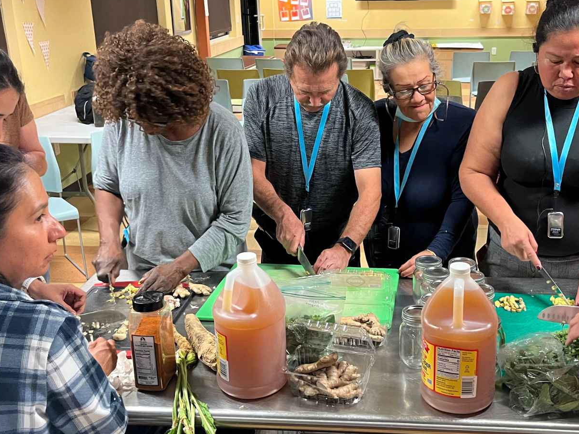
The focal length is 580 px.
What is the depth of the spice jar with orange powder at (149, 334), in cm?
117.8
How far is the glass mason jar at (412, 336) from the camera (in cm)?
129.3
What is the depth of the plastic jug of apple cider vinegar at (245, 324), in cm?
114.5
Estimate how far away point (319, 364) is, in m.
1.201
